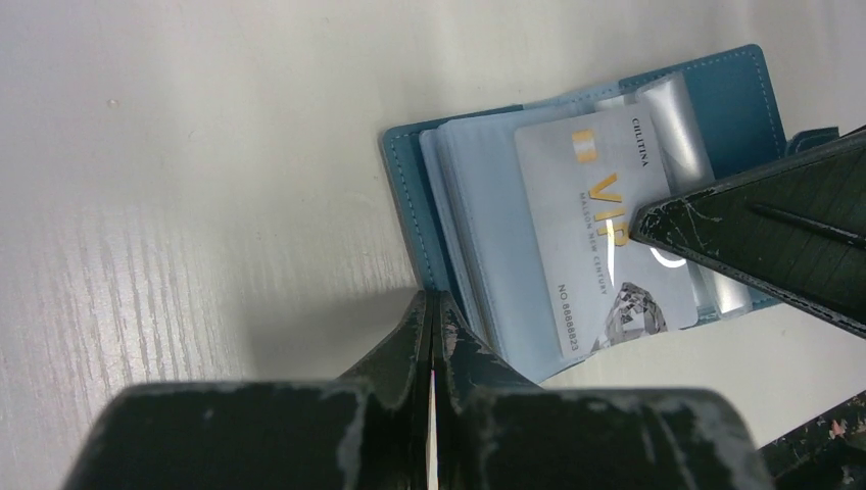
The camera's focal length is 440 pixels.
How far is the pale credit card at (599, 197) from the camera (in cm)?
16.3
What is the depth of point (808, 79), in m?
0.243
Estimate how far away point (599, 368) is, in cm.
18.2
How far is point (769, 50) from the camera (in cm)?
23.0
